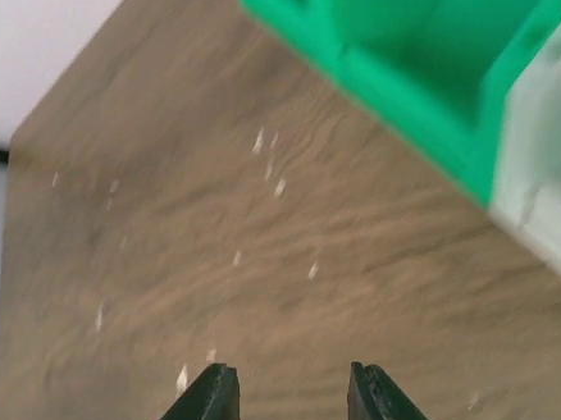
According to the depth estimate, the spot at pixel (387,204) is 0.28 meters from the camera.
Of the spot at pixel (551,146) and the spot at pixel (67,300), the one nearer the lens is the spot at pixel (551,146).
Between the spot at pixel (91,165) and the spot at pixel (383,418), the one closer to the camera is the spot at pixel (383,418).
